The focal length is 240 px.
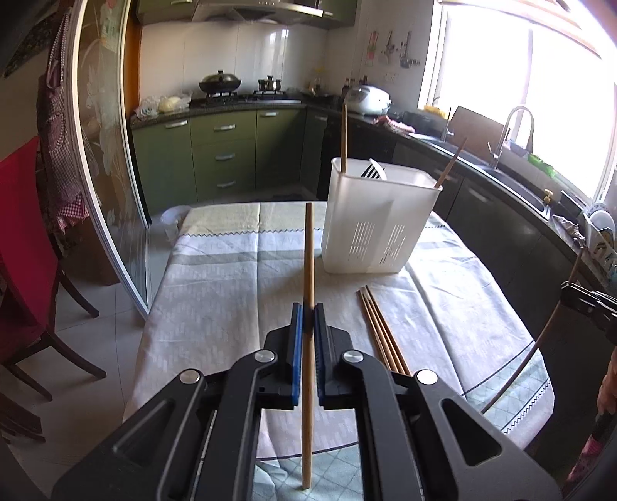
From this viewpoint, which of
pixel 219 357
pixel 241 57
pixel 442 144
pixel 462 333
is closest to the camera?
pixel 219 357

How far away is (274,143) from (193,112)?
2.161 ft

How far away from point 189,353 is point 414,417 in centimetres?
25.2

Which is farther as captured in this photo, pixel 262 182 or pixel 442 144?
pixel 262 182

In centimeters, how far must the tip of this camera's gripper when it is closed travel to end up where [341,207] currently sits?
17.4

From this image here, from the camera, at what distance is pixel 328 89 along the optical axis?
6.035ft

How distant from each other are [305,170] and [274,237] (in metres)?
1.579

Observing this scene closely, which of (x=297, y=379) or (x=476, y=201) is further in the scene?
(x=476, y=201)

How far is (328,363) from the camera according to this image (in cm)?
7.6

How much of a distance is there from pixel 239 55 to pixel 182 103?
2.275 feet

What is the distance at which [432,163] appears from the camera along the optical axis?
891 mm

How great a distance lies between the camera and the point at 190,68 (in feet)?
4.285

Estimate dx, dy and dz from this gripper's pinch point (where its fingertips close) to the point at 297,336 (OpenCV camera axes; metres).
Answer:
(-0.004, 0.000, -0.036)

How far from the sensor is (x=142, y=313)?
2.811ft

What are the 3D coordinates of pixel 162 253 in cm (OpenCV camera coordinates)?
(-91.9, 0.3, 131.9)

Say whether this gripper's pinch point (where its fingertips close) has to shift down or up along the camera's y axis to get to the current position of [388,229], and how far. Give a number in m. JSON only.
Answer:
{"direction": "up", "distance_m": 0.065}

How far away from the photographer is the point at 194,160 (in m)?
1.416

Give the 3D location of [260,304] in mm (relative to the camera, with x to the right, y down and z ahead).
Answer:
(-59, 67, 299)

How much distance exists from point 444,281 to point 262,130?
1587mm

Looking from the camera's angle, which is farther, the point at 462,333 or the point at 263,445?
the point at 462,333

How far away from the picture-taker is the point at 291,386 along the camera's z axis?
0.225ft

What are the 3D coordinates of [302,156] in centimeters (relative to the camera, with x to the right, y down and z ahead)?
(-3.3, -78.3, 183.1)

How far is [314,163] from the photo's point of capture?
1710 mm

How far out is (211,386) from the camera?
67 mm

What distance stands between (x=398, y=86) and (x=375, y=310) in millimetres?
1811

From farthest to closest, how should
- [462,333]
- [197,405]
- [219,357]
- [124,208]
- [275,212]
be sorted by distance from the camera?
1. [124,208]
2. [275,212]
3. [462,333]
4. [219,357]
5. [197,405]

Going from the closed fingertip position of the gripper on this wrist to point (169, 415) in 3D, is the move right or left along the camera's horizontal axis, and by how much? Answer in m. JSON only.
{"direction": "left", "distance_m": 0.041}
